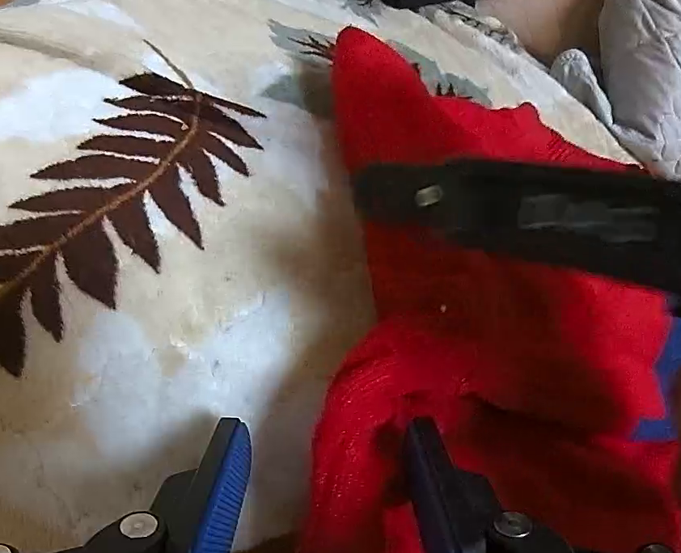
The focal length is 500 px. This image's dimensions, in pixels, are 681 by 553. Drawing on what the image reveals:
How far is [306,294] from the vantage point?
0.160 meters

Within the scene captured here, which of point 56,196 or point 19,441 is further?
point 56,196

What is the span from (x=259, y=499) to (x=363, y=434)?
0.105 feet

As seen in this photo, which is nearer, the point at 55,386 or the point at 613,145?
the point at 55,386

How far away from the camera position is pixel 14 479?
9.0 cm

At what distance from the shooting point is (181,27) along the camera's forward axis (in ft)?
0.696

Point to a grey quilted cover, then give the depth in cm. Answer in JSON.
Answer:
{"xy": [660, 28], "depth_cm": 33.3}

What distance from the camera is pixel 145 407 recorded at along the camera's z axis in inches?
4.58

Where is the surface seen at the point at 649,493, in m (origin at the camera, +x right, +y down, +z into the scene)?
(0.105, 0.072, 0.133)

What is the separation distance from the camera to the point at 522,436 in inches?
5.78

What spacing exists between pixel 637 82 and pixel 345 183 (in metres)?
0.329

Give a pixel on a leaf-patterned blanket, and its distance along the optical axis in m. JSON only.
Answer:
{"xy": [3, 164], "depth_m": 0.132}

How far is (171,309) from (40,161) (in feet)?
0.228

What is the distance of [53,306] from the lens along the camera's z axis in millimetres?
118

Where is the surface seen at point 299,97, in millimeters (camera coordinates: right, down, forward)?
(-18, -83, 218)

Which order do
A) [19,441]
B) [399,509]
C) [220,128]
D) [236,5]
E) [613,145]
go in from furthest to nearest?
1. [613,145]
2. [236,5]
3. [220,128]
4. [399,509]
5. [19,441]

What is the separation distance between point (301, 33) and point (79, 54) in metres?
0.130

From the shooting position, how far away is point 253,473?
12.0 centimetres

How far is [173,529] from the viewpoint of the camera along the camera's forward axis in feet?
0.241
